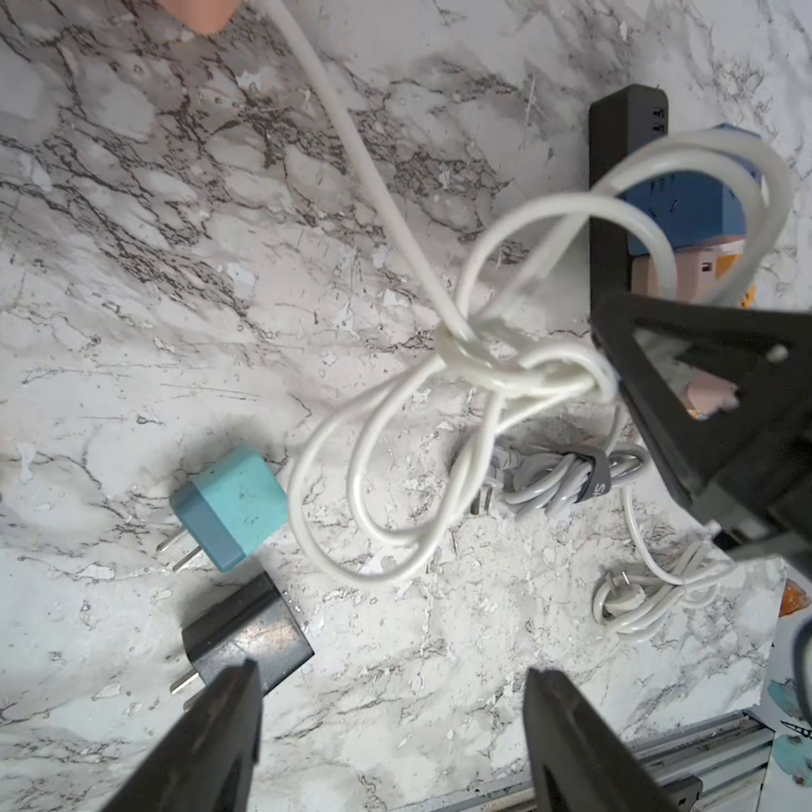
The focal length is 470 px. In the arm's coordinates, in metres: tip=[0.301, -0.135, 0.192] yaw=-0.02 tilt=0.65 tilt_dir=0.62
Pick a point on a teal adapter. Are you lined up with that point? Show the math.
Teal adapter: pixel (232, 506)
Spot straight below the gripper: (221, 508)
Offset right in the picture ≈ 0.005 m
Offset up in the picture ≈ 0.001 m
Picture right, in the arm's axes = (cos(yaw), sin(yaw)) = (cos(-0.02), sin(-0.02)) = (1.000, -0.020)
Picture up, in the arm's axes = (-sin(yaw), cos(yaw)) = (0.020, 1.000)
Move = offset right × picture right + offset up × picture up = 0.005 × (1.000, -0.020) + 0.001 × (0.020, 1.000) = (0.005, 0.001) m
New position = tip + move = (0.301, -0.135) + (0.005, 0.001) = (0.306, -0.134) m
Distance to move = √(0.005² + 0.001²) = 0.005 m
Lined up (within 0.02 m)? 0.005 < 0.02, so yes
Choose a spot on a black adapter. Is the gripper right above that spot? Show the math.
Black adapter: pixel (250, 643)
Spot straight below the gripper: (221, 508)
Offset right in the picture ≈ 0.012 m
Offset up in the picture ≈ -0.067 m
Picture right, in the arm's axes = (cos(yaw), sin(yaw)) = (cos(-0.02), sin(-0.02)) = (1.000, -0.020)
Picture up, in the arm's axes = (-sin(yaw), cos(yaw)) = (0.020, 1.000)
Move = offset right × picture right + offset up × picture up = 0.012 × (1.000, -0.020) + (-0.067) × (0.020, 1.000) = (0.011, -0.067) m
New position = tip + move = (0.301, -0.135) + (0.011, -0.067) = (0.312, -0.202) m
Distance to move = √(0.011² + (-0.067)²) = 0.068 m
Lined up (within 0.02 m)? 0.068 ≥ 0.02, so no
